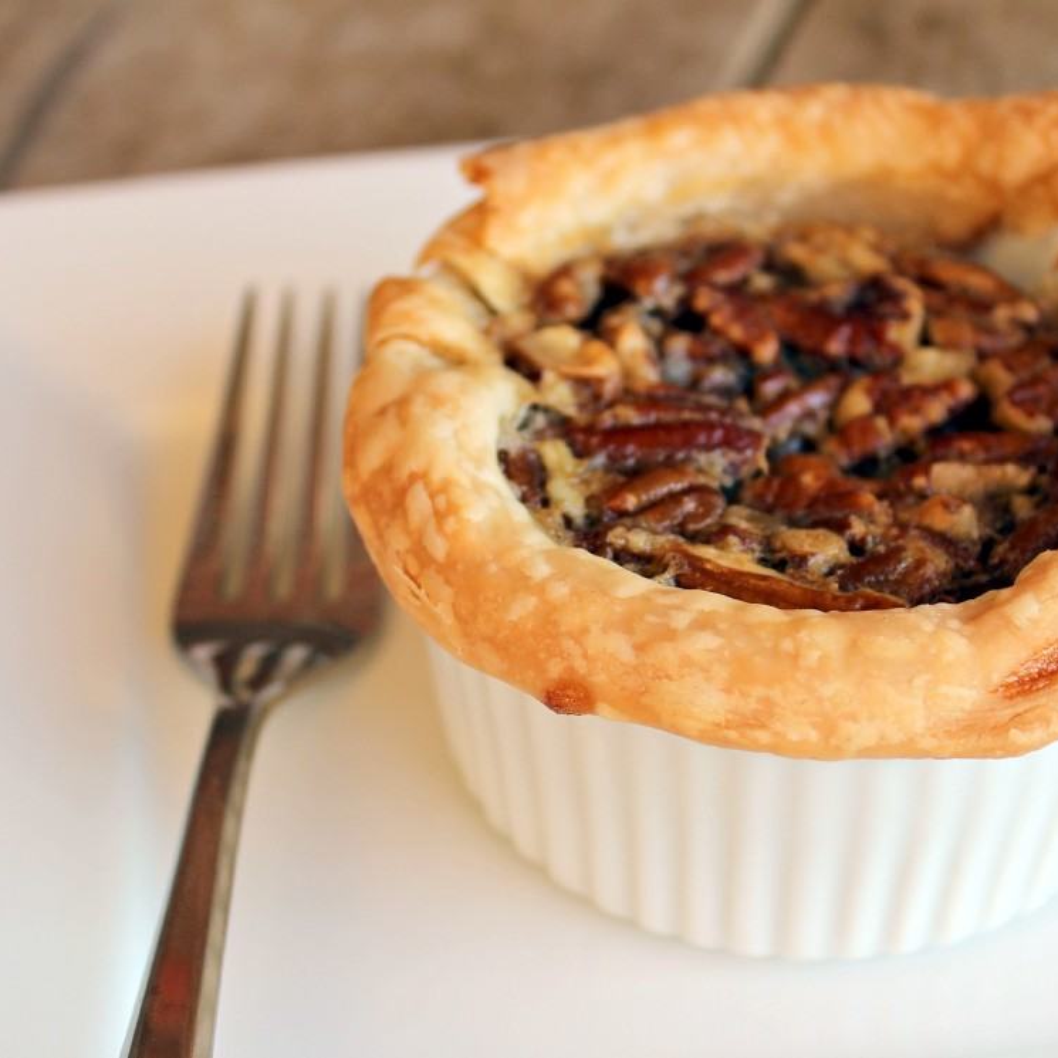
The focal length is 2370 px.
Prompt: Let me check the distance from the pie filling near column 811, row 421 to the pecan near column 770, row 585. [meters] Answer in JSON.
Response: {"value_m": 0.034}

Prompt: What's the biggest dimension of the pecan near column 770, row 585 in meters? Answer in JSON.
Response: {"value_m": 0.025}

